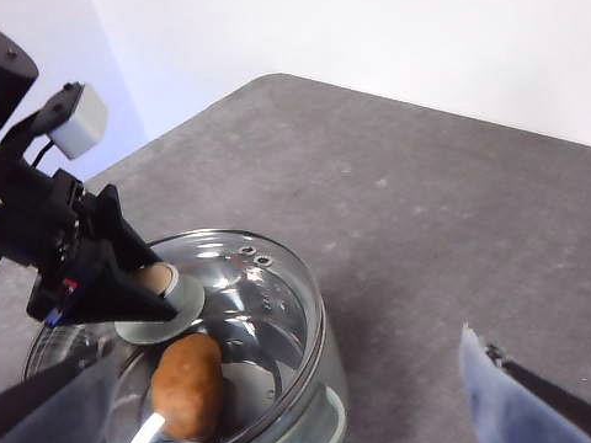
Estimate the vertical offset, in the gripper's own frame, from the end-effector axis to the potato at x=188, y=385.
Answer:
down 0.193 metres
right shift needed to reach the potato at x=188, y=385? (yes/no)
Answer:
no
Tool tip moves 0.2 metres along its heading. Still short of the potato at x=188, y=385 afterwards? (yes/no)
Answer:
yes
